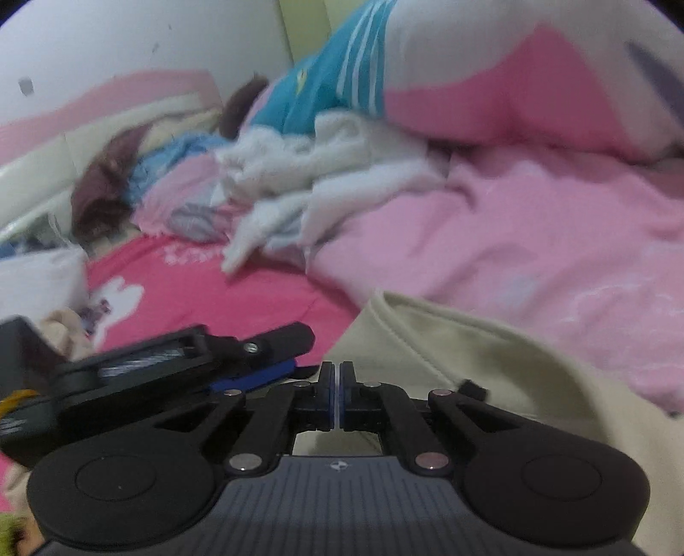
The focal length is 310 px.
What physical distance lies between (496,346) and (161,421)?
0.443 feet

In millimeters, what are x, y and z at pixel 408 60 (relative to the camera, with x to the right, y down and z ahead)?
(78, -261, 288)

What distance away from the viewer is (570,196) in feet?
0.708

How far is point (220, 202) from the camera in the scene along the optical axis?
1.515 feet

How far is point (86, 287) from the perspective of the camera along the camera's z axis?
41.2 centimetres

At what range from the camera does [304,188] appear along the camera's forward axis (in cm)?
36.1

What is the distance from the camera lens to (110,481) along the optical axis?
0.041 m

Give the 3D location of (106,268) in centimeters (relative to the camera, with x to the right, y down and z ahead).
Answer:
(-47.1, -4.7, 52.3)

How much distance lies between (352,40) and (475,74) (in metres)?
0.183

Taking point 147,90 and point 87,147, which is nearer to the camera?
point 87,147

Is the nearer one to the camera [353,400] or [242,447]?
[242,447]

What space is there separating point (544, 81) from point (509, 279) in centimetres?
21.0

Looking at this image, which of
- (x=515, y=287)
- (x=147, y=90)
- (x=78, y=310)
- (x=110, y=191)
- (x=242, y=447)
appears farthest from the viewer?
(x=147, y=90)

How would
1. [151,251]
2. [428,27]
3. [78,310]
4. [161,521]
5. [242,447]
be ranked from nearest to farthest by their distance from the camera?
[161,521] < [242,447] < [428,27] < [78,310] < [151,251]

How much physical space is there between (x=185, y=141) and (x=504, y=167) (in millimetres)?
904

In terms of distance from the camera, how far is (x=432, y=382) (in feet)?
0.429

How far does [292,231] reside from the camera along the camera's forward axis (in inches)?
13.00

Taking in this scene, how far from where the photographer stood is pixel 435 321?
153 mm

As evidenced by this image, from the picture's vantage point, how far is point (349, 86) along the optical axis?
364mm

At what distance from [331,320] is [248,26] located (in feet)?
6.302

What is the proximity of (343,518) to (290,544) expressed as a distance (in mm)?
10

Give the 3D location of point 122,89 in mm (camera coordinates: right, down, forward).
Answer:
(-829, -773, 828)

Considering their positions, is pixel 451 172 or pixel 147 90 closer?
pixel 451 172
